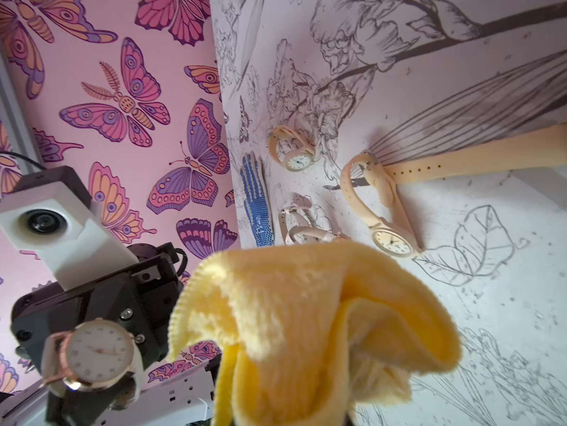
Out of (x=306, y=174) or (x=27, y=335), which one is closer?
(x=27, y=335)

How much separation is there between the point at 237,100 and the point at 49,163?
1.388 feet

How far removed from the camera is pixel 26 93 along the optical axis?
478 millimetres

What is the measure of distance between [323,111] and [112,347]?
23.6cm

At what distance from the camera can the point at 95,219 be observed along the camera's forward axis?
17.3 cm

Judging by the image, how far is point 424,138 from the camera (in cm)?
15.6

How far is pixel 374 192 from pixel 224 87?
1.461 feet

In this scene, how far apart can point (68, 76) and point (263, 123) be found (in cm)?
44.5

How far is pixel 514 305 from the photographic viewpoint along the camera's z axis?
0.130m

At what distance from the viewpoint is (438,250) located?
0.535 ft

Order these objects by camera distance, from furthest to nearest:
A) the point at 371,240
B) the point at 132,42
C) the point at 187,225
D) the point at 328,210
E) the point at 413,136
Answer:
the point at 187,225
the point at 132,42
the point at 328,210
the point at 371,240
the point at 413,136

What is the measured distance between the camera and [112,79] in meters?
0.530

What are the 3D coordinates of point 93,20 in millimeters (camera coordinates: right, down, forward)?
(-389, -368, 493)

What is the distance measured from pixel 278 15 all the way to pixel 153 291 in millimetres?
310

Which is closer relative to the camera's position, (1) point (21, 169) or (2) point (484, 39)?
(2) point (484, 39)

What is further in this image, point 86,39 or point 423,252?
point 86,39

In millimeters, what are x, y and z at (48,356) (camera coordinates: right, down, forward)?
(-102, 58, 107)

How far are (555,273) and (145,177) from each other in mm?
692

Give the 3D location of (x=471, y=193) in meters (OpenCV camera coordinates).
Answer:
(0.111, -0.011, 0.137)

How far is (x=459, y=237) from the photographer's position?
14.9cm

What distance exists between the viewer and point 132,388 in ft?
0.468

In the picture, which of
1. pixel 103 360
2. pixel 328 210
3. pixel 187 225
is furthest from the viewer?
pixel 187 225

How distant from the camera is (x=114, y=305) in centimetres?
16.3
